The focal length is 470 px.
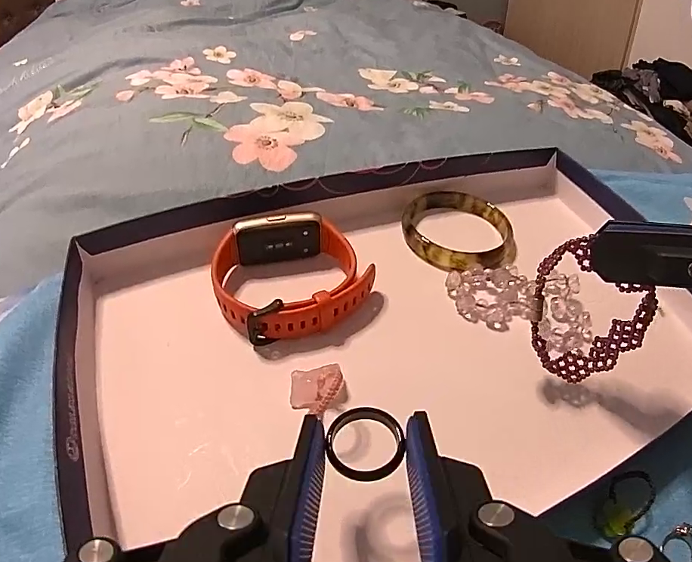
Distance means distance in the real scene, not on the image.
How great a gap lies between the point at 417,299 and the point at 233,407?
9.7cm

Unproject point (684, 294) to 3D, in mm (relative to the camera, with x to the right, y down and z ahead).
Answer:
(187, 5, 208)

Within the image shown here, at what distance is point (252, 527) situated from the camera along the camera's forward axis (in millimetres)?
72

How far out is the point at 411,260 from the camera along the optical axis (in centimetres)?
23.5

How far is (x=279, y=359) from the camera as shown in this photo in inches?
7.39

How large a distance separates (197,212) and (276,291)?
56 millimetres

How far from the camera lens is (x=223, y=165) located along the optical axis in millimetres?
412

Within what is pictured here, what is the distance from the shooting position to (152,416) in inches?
6.50

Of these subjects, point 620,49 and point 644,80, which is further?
point 620,49

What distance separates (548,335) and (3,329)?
0.264 metres

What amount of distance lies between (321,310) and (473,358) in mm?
67

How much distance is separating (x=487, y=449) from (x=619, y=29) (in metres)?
2.128

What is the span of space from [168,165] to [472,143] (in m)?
0.330

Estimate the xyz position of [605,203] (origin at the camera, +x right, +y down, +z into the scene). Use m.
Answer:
(0.159, -0.050, 0.254)

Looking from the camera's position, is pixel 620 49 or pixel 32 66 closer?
pixel 32 66

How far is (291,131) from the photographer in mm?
470

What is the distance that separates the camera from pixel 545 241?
254 millimetres

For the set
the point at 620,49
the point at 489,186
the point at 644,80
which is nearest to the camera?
the point at 489,186

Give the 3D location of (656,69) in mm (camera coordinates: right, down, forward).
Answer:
(1112, -794, 1284)

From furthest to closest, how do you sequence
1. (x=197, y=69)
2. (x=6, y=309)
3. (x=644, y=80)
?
(x=644, y=80) > (x=197, y=69) > (x=6, y=309)

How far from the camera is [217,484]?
0.147 meters

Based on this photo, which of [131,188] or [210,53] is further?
[210,53]

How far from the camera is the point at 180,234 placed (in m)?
0.220
